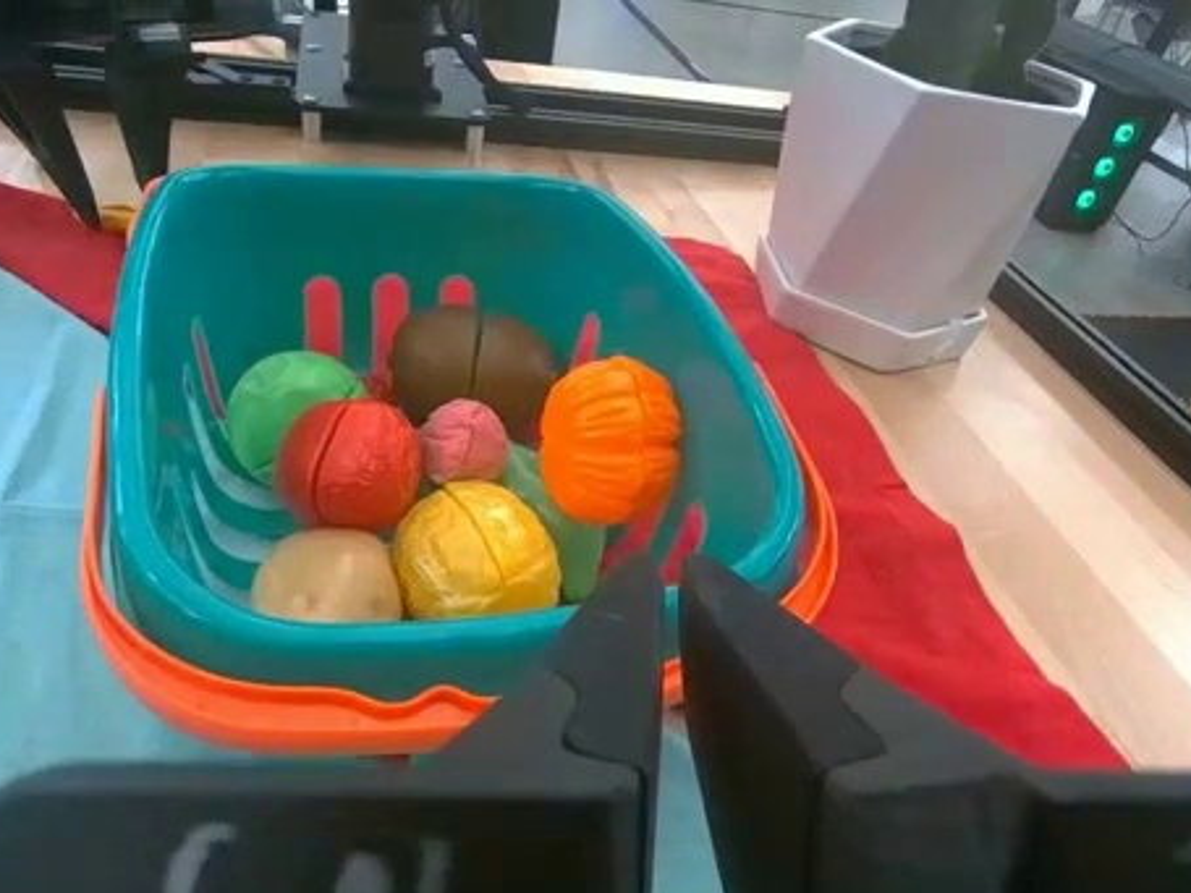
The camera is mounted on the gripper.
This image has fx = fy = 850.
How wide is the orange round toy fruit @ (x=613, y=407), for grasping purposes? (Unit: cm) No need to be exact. About 4 centimetres.
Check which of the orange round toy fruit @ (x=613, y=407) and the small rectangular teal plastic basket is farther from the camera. The small rectangular teal plastic basket.
